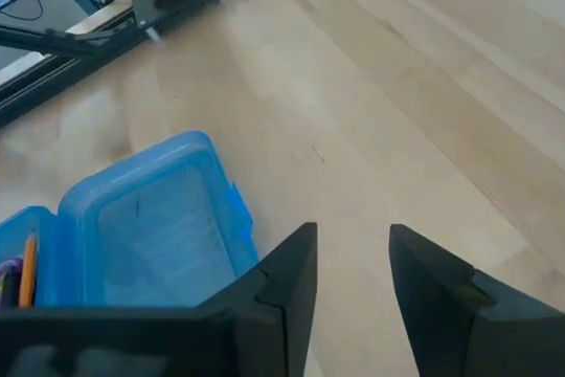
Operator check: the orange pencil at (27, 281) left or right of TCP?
Looks like left.
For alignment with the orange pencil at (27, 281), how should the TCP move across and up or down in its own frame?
Shift 0.233m left and 0.096m down.
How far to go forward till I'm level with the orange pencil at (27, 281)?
Looks like 0.113m.
